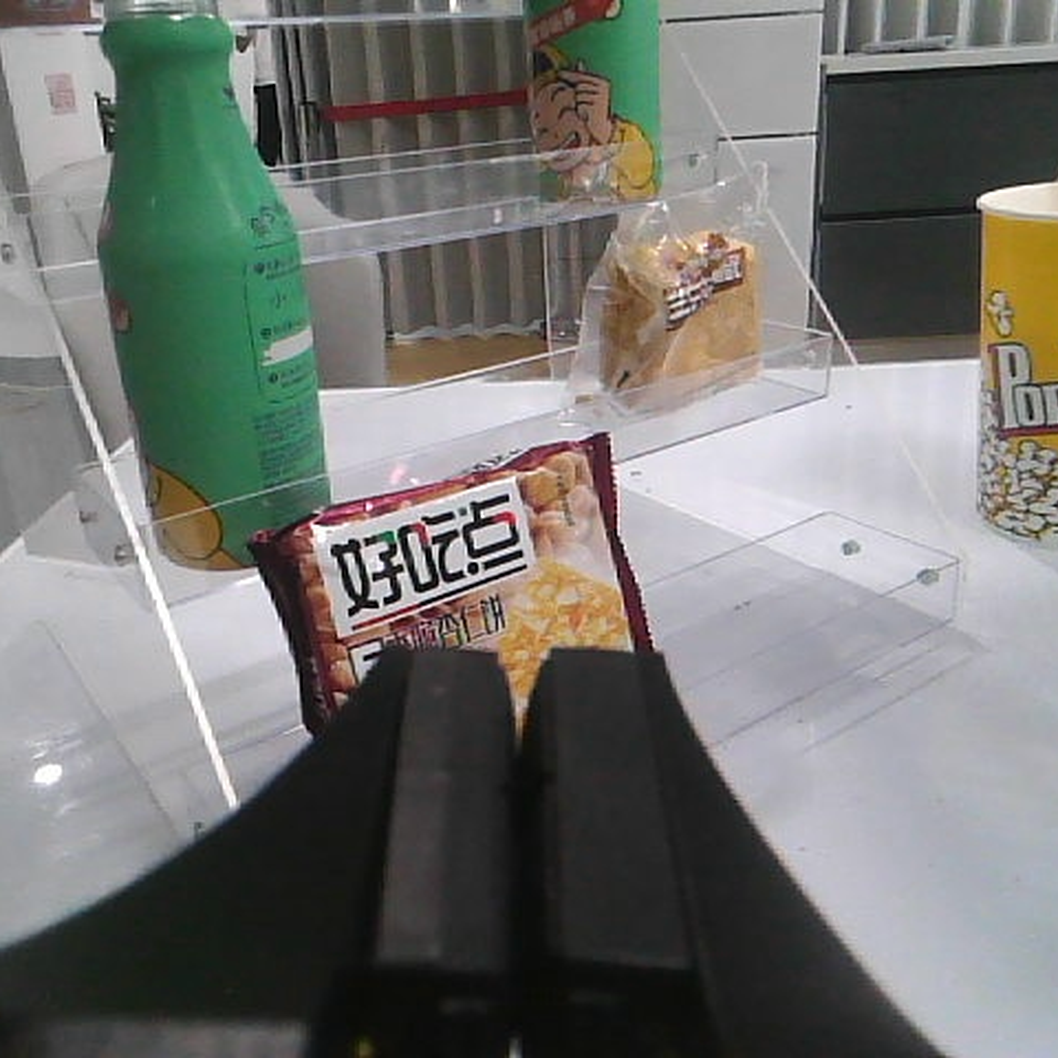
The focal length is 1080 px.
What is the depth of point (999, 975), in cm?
32.4
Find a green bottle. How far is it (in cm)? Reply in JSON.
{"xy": [197, 247], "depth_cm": 34.5}
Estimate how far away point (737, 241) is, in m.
0.506
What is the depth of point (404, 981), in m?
0.071
